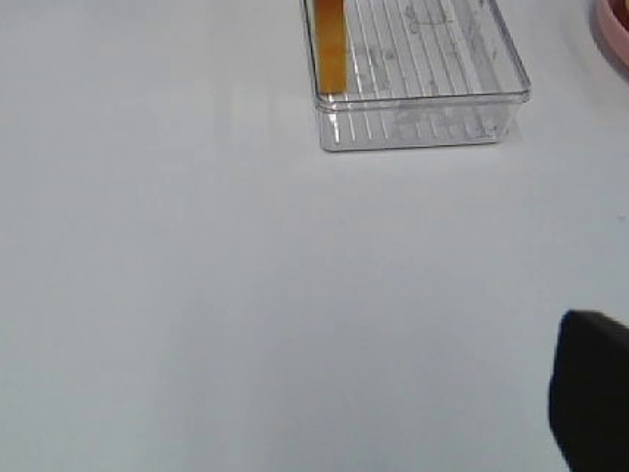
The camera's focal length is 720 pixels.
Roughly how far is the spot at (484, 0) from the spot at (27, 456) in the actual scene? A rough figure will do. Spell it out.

forty-one centimetres

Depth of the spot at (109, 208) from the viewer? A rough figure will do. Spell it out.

forty-four centimetres

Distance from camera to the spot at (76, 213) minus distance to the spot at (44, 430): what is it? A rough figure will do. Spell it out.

eight centimetres

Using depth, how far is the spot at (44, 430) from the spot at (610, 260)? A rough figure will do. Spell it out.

thirty-two centimetres

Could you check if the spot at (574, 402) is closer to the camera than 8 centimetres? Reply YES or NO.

NO

